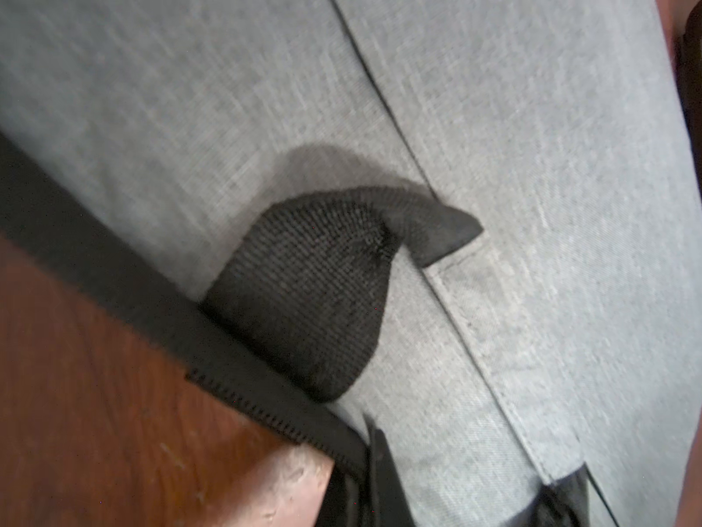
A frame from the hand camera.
[INFO] the spot at pixel column 598, row 478 depth estimate: 15.0 cm
[INFO] the spot at pixel column 415, row 34 depth estimate: 8.7 cm
[INFO] the spot at pixel column 539, row 223 depth estimate: 11.2 cm
[INFO] the spot at pixel column 331, row 104 depth estimate: 8.0 cm
